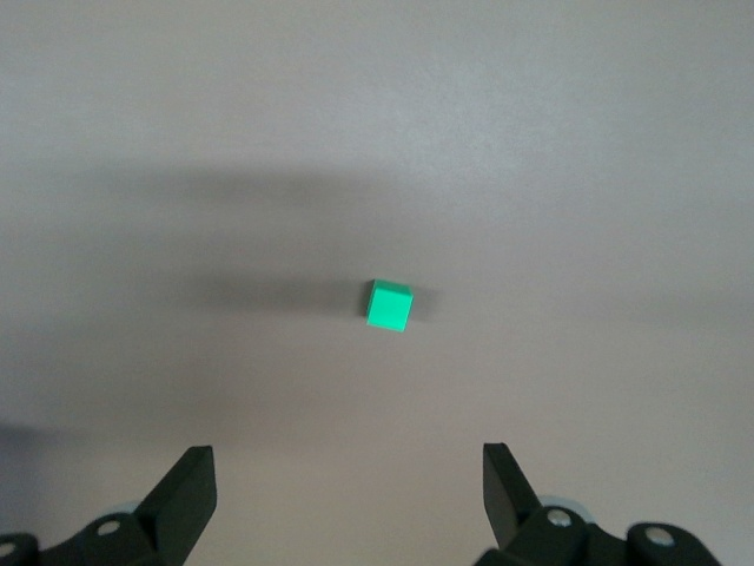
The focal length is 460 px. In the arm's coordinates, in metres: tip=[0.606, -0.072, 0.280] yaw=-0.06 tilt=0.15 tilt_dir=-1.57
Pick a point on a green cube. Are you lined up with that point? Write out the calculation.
Green cube: pixel (387, 305)
Where the gripper would land: (362, 268)
Offset right in the image ≈ 0.023 m
Offset up in the image ≈ -0.029 m
Image right, in the arm's axes = (cos(yaw), sin(yaw)) = (cos(-0.06), sin(-0.06)) = (0.998, -0.060)
Image up, in the arm's axes = (-sin(yaw), cos(yaw)) = (0.060, 0.998)
Move = offset right * image right + offset up * image up = 0.023 * (0.998, -0.060) + (-0.029) * (0.060, 0.998) = (0.021, -0.030) m
Goal = tip + move = (0.606, -0.072) + (0.021, -0.030) = (0.627, -0.102) m
Length of the move = sqrt(0.021^2 + (-0.030)^2) = 0.037 m
Lined up (within 0.02 m)? 0.037 >= 0.02, so no
